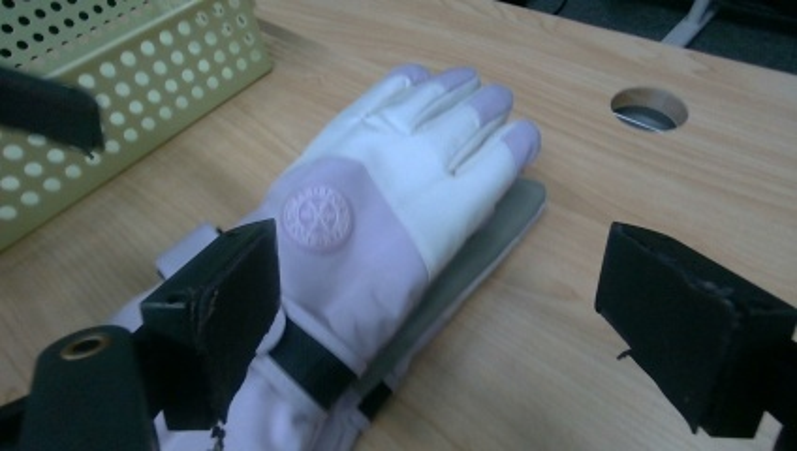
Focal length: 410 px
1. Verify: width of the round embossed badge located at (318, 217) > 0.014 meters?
Yes
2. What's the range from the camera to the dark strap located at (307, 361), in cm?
Depth: 14.2 centimeters.
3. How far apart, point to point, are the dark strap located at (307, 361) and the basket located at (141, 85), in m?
Looks like 0.256 meters.
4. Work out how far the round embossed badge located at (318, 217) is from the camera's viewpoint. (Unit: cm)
The camera is 17.0 centimeters from the round embossed badge located at (318, 217).
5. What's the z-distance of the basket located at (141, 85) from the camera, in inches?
Estimated at 11.4 inches.
